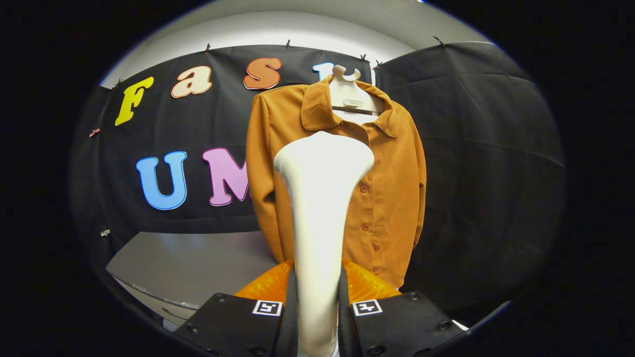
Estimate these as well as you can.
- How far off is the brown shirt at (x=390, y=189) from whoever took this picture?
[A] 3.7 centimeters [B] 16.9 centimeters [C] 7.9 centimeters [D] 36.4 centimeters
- [D] 36.4 centimeters
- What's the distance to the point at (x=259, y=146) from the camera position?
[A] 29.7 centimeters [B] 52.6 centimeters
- [A] 29.7 centimeters
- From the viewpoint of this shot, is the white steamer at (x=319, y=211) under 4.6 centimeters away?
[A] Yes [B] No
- [B] No
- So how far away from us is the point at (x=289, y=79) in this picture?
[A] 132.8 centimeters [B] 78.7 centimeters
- [B] 78.7 centimeters
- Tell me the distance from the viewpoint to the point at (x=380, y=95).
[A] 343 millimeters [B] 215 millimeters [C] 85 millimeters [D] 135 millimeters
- [A] 343 millimeters
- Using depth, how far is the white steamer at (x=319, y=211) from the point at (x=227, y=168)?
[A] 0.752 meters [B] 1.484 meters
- [A] 0.752 meters
